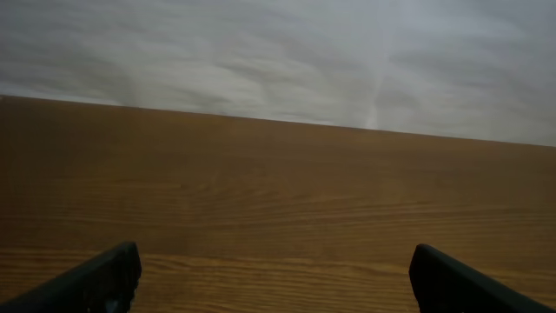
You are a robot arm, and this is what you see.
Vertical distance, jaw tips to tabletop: 7 inches
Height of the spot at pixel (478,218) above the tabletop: 0 inches
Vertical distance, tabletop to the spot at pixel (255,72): 4 inches
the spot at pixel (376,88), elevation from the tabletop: 4 inches
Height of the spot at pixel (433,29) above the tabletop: 9 inches
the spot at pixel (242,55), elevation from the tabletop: 5 inches
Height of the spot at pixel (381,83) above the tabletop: 4 inches
